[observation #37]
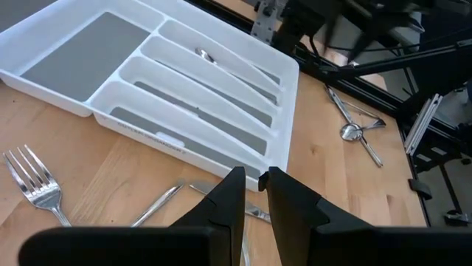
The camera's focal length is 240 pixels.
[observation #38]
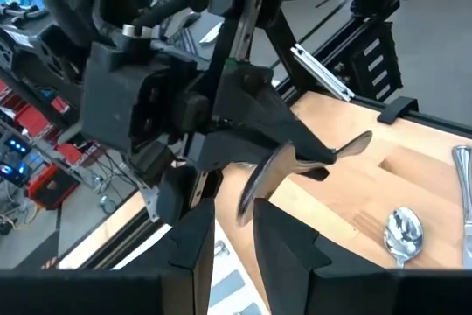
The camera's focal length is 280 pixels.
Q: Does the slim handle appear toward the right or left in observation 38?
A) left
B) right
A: B
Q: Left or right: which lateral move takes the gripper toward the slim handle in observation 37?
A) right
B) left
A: B
